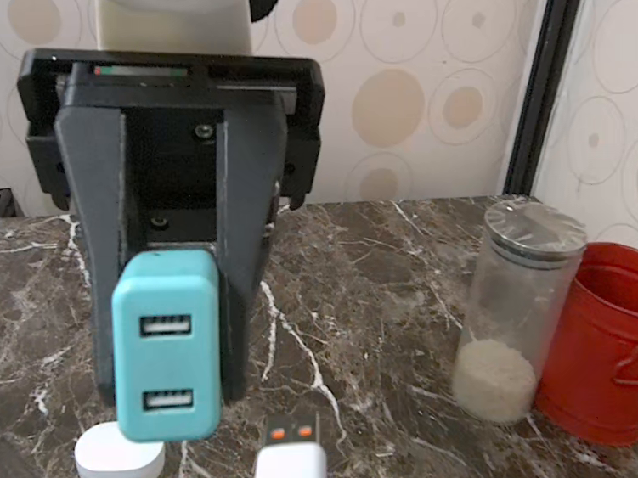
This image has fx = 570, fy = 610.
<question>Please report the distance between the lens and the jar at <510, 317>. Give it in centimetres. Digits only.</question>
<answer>41.1</answer>
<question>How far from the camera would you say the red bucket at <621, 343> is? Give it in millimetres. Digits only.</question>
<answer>399</answer>
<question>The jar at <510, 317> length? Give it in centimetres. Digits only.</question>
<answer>16.2</answer>
